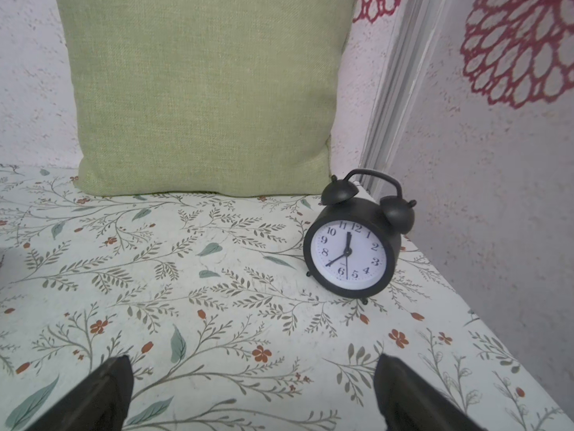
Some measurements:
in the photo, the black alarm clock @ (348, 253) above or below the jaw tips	above
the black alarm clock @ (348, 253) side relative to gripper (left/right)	right
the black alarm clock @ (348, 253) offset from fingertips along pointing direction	154 mm
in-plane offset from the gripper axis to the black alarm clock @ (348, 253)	91 mm right, 50 mm down
